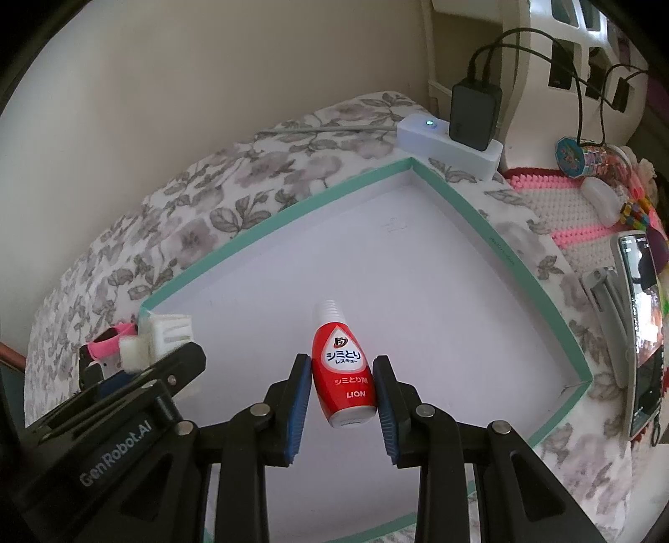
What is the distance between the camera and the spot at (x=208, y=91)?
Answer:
It's roughly 28.7 centimeters from the lens.
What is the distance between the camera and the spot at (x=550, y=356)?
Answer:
It's roughly 13.6 centimeters from the lens.
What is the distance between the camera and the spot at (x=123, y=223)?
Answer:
It's roughly 34.6 centimeters from the lens.
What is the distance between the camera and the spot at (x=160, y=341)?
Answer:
It's roughly 12.0 centimeters from the lens.
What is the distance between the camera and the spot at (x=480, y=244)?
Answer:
It's roughly 17.8 centimeters from the lens.
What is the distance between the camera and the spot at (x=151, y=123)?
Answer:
It's roughly 28.7 centimeters from the lens.
